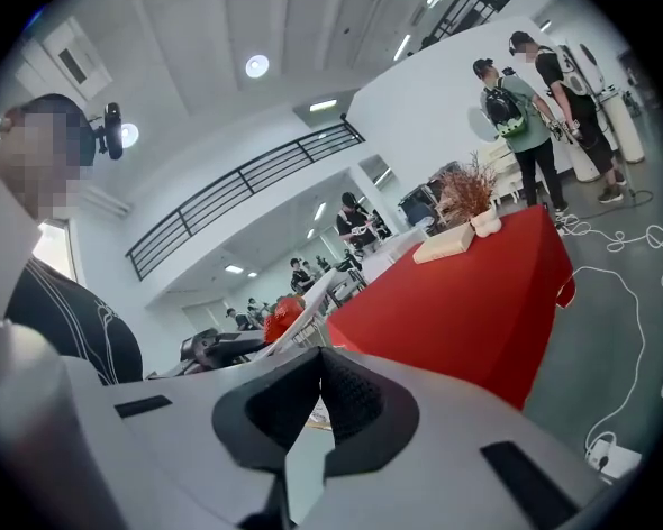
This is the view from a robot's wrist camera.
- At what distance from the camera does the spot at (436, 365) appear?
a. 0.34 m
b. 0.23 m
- b
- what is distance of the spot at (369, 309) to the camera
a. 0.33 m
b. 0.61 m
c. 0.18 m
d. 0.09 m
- b
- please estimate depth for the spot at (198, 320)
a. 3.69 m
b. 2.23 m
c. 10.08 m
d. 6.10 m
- a
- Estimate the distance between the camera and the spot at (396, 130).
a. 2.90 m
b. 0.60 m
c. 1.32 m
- a
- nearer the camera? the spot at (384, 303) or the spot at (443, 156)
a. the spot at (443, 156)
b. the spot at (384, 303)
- b
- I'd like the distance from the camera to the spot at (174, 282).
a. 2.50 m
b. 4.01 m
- a
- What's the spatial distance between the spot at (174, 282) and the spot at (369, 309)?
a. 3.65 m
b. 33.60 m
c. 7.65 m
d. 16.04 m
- a
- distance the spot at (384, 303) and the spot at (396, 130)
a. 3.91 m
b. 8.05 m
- a
